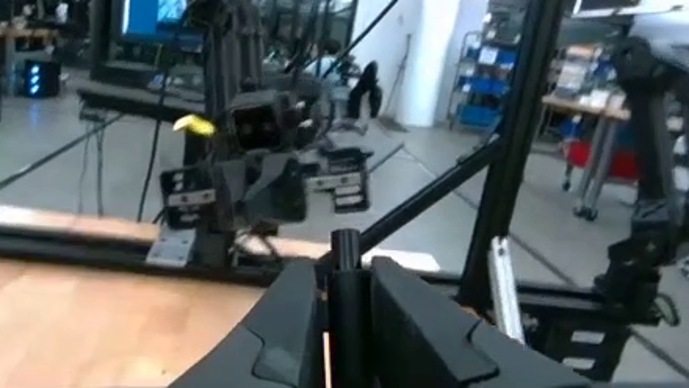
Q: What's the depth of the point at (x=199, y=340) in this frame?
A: Roughly 0.524 m.
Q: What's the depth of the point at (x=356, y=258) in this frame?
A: Roughly 0.108 m.
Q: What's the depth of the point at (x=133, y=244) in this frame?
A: Roughly 0.674 m.
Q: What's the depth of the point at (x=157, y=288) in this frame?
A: Roughly 0.604 m.
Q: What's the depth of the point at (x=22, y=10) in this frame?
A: Roughly 4.612 m.
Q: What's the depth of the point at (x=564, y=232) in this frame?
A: Roughly 3.892 m.
